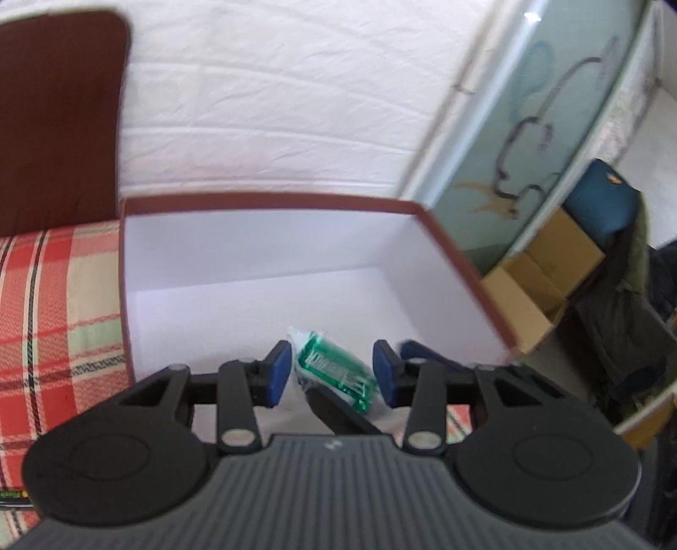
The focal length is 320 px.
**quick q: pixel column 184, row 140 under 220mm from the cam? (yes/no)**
no

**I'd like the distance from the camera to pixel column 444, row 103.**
476mm

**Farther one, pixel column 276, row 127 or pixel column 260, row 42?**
pixel column 276, row 127

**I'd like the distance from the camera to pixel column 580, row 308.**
1138mm

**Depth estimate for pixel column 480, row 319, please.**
275mm

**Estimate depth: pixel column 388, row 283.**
382mm

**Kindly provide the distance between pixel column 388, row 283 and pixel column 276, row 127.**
245mm

